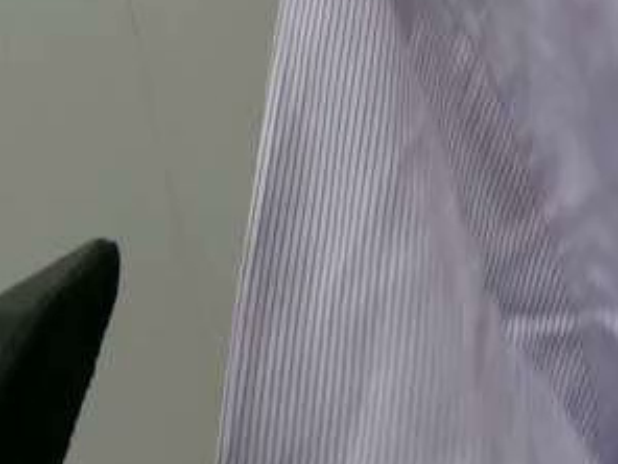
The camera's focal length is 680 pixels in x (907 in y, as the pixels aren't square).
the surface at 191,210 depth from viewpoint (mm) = 642
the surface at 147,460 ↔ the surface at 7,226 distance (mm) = 189
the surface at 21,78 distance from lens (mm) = 611
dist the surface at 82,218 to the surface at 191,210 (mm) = 98
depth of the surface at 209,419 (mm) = 603
